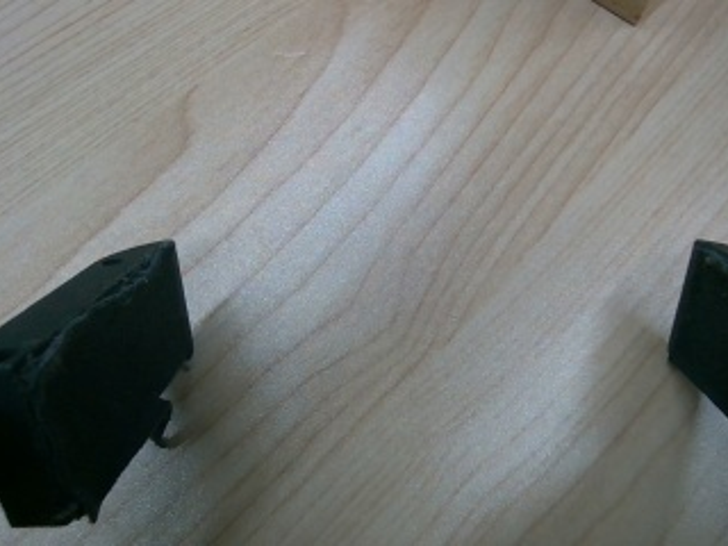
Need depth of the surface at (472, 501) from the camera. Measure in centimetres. 8.4 centimetres
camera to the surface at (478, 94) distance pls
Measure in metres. 0.117 metres
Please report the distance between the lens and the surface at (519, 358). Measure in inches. 3.6 inches
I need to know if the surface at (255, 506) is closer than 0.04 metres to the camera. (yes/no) no
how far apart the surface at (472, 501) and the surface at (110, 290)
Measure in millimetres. 66 millimetres
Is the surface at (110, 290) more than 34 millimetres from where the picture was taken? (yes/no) yes
